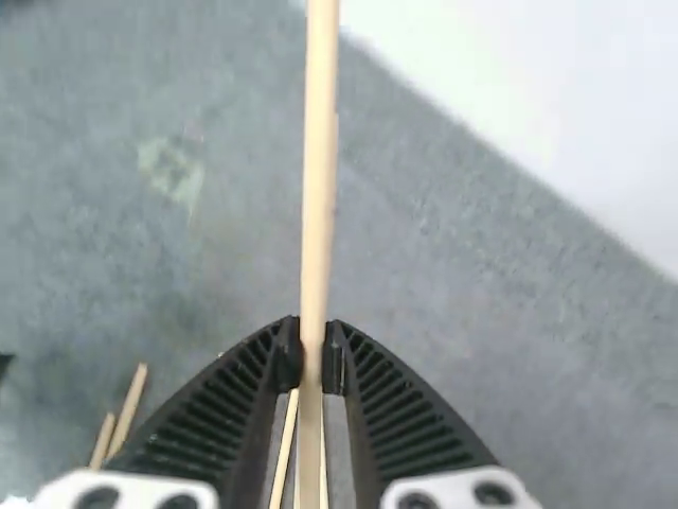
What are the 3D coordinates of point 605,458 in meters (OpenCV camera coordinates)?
(0.164, 0.130, 0.306)

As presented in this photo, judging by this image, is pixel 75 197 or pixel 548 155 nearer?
pixel 75 197

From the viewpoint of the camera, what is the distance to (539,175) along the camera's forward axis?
39.5cm

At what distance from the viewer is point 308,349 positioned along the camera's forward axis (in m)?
0.126

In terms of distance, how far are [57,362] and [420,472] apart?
27.2 centimetres

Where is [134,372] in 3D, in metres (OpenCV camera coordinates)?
(-0.128, 0.070, 0.286)

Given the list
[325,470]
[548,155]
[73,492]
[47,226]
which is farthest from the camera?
[548,155]

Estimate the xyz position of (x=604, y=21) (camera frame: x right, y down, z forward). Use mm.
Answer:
(155, -142, 290)

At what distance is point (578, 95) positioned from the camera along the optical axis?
0.332 meters

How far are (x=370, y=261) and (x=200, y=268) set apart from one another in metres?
0.116

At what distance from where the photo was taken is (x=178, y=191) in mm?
339

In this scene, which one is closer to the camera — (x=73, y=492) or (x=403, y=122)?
(x=73, y=492)

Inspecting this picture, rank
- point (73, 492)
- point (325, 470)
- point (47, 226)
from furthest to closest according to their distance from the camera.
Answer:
1. point (47, 226)
2. point (325, 470)
3. point (73, 492)

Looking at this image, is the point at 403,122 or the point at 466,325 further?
the point at 403,122

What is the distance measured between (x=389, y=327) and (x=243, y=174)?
0.507ft

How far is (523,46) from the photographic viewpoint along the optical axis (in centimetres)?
33.3

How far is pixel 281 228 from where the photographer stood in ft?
1.115

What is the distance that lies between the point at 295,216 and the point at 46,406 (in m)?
0.190

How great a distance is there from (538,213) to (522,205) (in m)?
0.014

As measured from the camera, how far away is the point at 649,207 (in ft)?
1.154

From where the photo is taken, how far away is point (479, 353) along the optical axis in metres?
0.323

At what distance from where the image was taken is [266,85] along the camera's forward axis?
392 millimetres

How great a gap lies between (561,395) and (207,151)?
0.303 m
